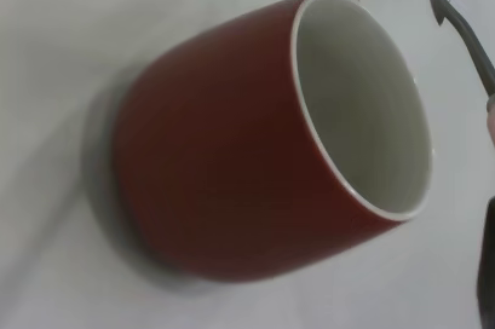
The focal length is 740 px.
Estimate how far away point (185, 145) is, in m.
0.235
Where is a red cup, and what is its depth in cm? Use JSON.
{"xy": [274, 134], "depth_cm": 21.7}
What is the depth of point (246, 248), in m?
0.242
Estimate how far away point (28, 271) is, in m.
0.229
